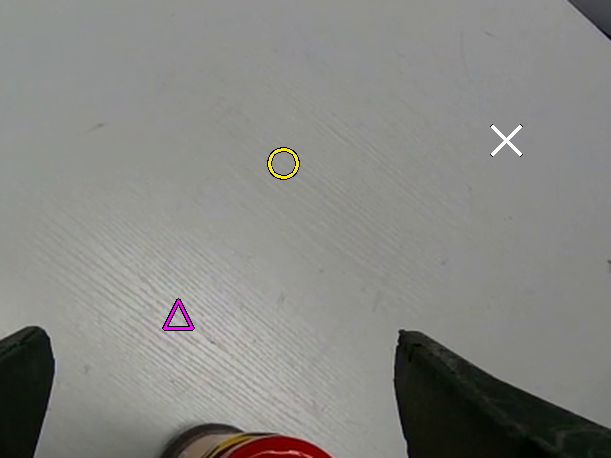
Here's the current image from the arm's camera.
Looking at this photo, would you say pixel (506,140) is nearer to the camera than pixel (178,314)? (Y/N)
N
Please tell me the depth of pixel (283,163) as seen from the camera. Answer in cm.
40.9 cm
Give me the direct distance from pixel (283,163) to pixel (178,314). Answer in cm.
12.2 cm
